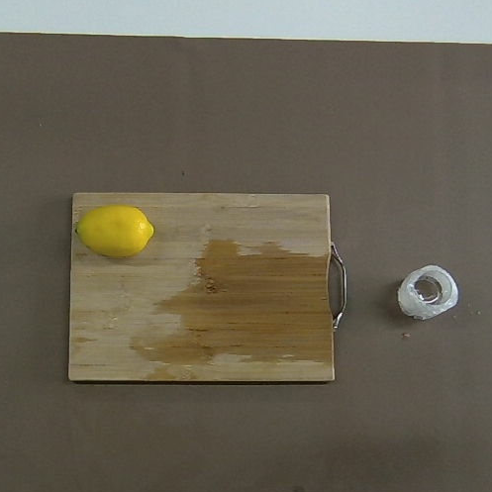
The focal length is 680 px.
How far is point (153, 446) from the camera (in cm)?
85.5
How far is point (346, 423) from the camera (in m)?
0.86
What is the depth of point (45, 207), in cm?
89.6
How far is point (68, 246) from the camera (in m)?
0.88
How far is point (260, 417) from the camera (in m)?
0.86
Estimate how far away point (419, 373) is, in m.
0.87
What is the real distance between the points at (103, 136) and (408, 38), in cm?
44.3
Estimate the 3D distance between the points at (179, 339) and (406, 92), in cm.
45.9
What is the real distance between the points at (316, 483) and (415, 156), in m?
0.45
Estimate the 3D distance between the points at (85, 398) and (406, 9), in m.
0.69
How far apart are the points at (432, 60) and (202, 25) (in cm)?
32.0
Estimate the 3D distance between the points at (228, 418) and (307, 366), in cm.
11.9
